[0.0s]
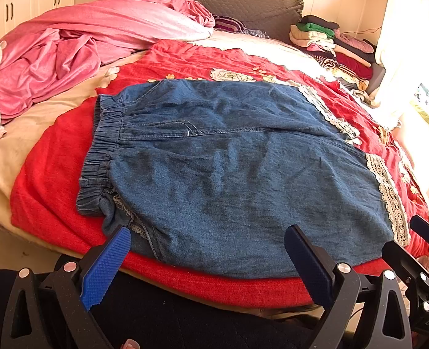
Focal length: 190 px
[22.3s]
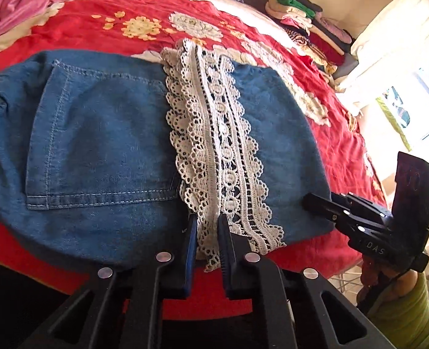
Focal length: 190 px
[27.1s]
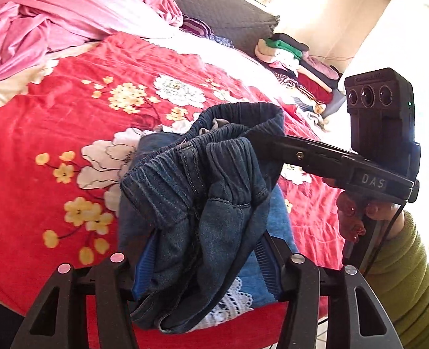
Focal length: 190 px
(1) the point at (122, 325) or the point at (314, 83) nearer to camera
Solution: The point at (122, 325), I think.
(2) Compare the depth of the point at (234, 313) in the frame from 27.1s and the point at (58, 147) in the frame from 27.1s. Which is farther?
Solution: Probably the point at (58, 147) in the frame from 27.1s.
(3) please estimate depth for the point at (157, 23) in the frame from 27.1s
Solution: Maybe 661 millimetres.
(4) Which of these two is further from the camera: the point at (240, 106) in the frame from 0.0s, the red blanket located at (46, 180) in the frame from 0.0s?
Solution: I'd go with the point at (240, 106) in the frame from 0.0s.
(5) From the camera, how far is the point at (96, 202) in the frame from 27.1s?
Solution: 153 millimetres or so.
